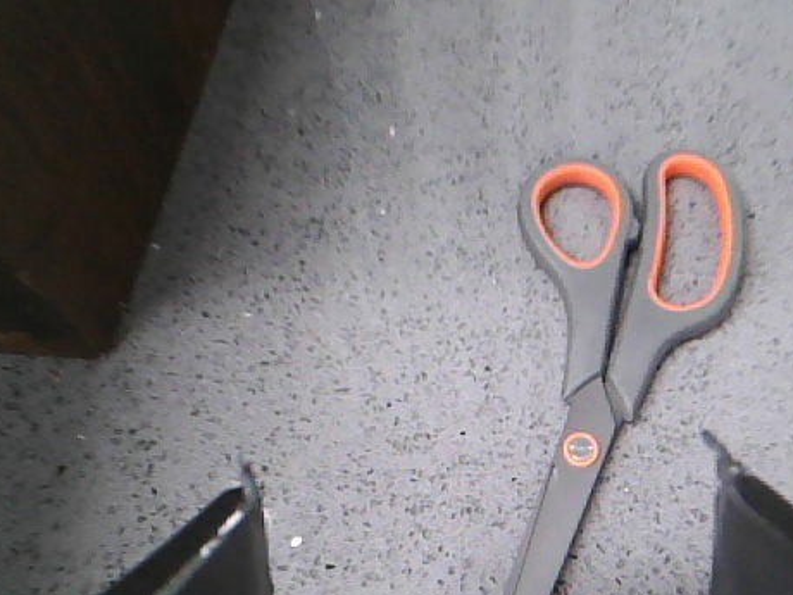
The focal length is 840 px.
Q: how much do we shift the wrist sideways to center the fingers on the scissors @ [609, 376]
I need it in cm.
A: right by 3.8 cm
Q: In gripper-forward terms, how far away is the scissors @ [609, 376] from the tips? I need it in cm.
A: approx. 13.9 cm
